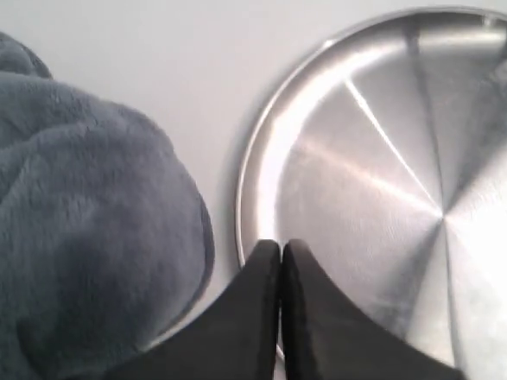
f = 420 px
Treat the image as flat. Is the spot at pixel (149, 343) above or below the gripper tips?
Below.
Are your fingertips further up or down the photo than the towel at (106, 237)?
Down.
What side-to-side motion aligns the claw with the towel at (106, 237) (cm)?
7.6 cm to the left.
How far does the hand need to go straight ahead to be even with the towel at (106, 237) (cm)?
6.9 cm.
